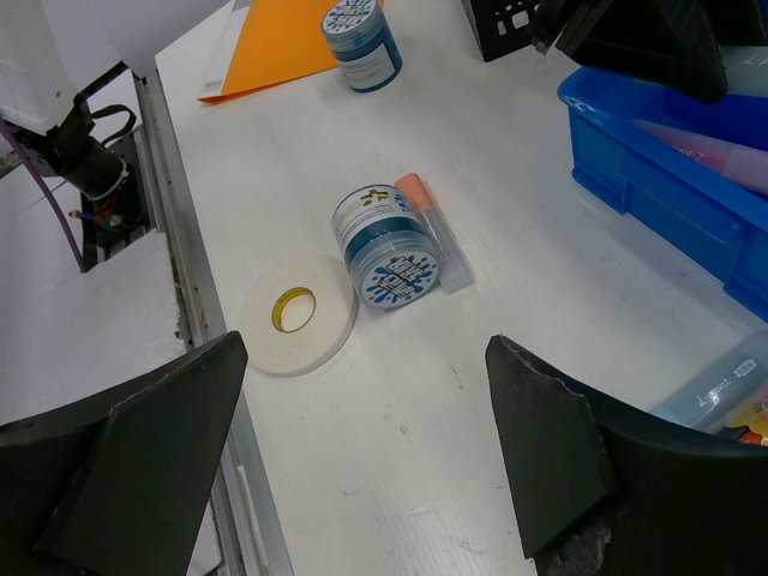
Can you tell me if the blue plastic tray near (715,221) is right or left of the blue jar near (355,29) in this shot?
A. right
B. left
A.
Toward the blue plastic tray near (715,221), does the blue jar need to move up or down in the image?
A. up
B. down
B.
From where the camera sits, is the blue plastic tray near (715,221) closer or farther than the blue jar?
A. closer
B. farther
A.
